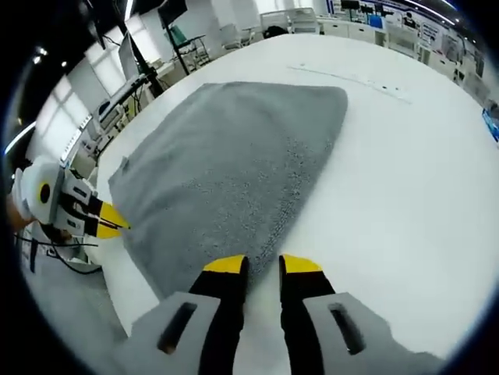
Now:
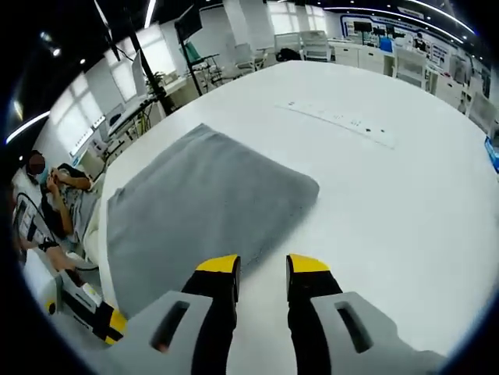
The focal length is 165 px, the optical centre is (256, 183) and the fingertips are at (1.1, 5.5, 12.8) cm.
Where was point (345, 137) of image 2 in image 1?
[364, 93]
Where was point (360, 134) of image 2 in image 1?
[378, 90]
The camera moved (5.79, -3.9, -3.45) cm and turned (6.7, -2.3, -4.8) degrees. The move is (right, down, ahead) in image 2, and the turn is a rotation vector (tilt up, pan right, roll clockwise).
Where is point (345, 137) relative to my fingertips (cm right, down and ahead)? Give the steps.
In image 1: (364, 93)
Lens distortion: too large to triangulate
Depth by eye ≈ 25.0 cm
Right of the camera ≈ 15.3 cm
Down from the camera ≈ -7.9 cm
Offset = (right, down, depth) - fingertips = (15.3, -7.9, 25.0) - (1.1, 5.5, 12.8) = (14.2, -13.4, 12.2) cm
Would closing now pinch that exact spot? no
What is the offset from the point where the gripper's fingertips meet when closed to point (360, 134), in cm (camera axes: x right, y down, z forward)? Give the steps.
In image 1: (378, 90)
Lens distortion: too large to triangulate
Depth by eye ≈ 24.7 cm
Right of the camera ≈ 18.8 cm
Down from the camera ≈ -8.8 cm
Offset = (right, down, depth) - fingertips = (18.8, -8.8, 24.7) - (1.1, 5.5, 12.8) = (17.7, -14.3, 11.9) cm
Would closing now pinch that exact spot? no
